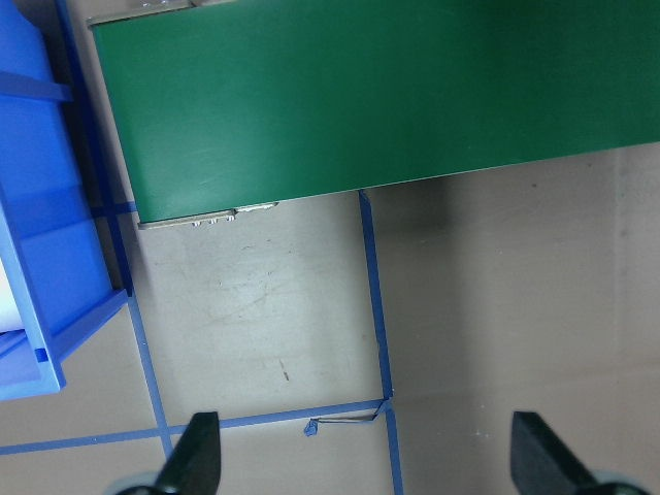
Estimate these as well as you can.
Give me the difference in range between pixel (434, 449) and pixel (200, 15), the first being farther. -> Approximately 16.2 cm.
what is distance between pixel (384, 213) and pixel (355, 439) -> approx 24.4 cm
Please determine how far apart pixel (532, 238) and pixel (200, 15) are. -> They're about 35.0 cm apart.
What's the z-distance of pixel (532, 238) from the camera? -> 46.2 cm or so.
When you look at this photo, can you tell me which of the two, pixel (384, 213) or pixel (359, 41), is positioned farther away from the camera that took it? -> Pixel (384, 213) is farther.
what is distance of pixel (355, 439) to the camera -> It's about 51.0 cm away.
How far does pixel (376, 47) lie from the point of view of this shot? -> It's roughly 35.8 cm from the lens.
